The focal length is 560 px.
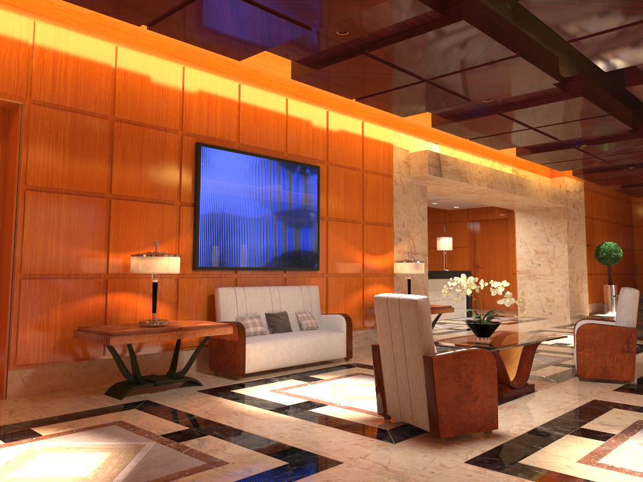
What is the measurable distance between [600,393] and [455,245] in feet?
39.9

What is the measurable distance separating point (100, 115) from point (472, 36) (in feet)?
12.1

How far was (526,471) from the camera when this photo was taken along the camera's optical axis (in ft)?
10.3

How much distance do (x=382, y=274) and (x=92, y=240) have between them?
15.3ft

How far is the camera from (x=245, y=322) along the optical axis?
620 cm

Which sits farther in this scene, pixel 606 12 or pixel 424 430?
pixel 606 12

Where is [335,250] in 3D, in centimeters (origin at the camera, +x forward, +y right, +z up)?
(798, 20, -46)

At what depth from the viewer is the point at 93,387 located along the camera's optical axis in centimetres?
536

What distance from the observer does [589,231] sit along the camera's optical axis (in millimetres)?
15765

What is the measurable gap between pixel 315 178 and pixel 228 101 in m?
1.65

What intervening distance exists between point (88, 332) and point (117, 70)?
266cm

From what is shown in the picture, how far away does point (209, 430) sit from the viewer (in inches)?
155

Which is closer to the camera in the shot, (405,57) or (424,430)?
(424,430)

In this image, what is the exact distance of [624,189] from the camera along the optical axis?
14.6 metres

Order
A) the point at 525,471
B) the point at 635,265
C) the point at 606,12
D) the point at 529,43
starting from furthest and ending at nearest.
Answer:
the point at 635,265 → the point at 529,43 → the point at 606,12 → the point at 525,471

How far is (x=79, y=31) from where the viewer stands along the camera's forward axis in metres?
5.50

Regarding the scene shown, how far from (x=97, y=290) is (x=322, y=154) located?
3.68 meters

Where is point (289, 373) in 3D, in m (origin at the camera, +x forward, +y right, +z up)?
(6.16, -0.36, -1.71)

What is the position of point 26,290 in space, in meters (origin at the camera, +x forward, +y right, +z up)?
(4.97, -2.64, -0.64)

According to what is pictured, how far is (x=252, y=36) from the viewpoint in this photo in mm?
5127

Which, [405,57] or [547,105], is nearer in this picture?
[405,57]

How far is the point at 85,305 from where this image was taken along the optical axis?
17.5ft

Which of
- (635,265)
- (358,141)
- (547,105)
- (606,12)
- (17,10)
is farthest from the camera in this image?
(635,265)
